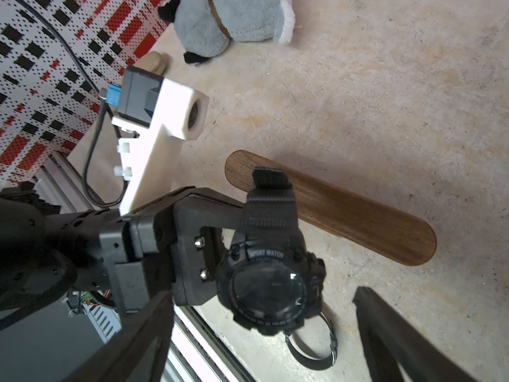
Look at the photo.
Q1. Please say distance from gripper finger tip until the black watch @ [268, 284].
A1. approx. 0.9 cm

